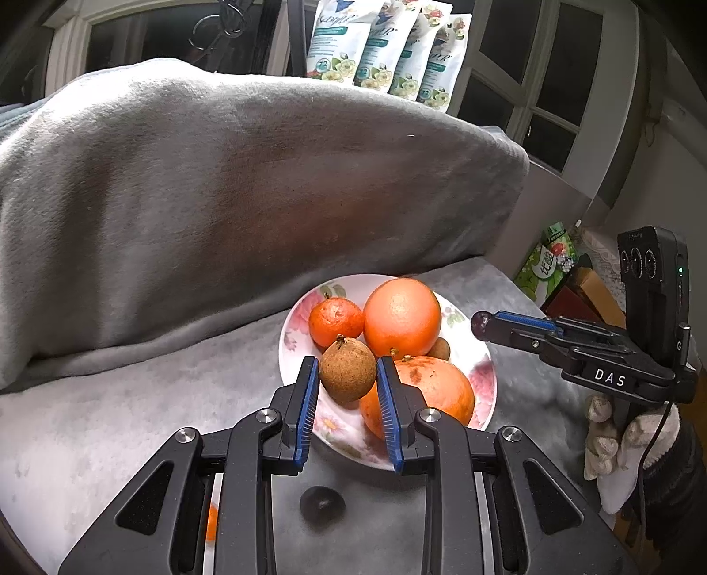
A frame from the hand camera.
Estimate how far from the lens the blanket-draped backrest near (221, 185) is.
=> 0.135 meters
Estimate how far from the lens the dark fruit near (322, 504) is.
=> 0.121 meters
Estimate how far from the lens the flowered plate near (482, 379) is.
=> 0.199 meters
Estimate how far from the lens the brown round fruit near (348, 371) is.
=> 0.108 meters
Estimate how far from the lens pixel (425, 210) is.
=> 0.263 meters
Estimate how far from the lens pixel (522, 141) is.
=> 1.361 meters
